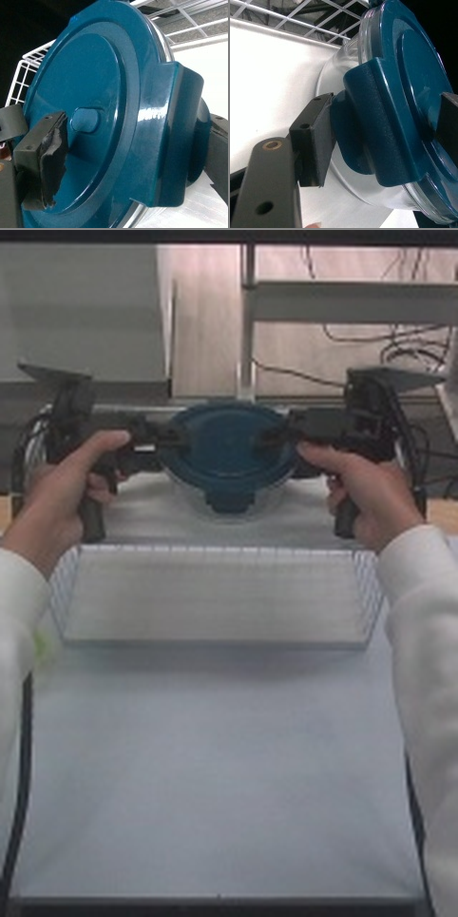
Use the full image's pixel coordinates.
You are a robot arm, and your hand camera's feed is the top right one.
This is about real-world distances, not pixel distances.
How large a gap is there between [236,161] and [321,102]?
0.151 feet

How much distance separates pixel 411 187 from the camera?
0.301 ft

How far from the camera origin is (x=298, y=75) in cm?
14.4

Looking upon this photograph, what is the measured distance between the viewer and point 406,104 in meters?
0.09

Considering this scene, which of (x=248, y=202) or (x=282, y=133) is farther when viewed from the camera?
(x=282, y=133)

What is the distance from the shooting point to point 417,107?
95 millimetres

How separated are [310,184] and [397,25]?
0.09m

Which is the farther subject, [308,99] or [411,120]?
[308,99]

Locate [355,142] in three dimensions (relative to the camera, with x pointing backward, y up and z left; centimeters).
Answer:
(-9.6, -1.3, -0.6)

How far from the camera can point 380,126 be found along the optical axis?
77mm

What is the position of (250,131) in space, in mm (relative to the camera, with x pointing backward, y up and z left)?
(-108, -9, 45)

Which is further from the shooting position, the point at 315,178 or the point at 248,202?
the point at 315,178

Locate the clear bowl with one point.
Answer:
(335, 75)

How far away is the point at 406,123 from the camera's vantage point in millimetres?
80

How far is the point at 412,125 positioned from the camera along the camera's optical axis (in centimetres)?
8.5

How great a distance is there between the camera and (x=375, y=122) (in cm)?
7.8

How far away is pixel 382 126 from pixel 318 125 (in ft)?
0.08

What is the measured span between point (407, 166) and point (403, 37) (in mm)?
64
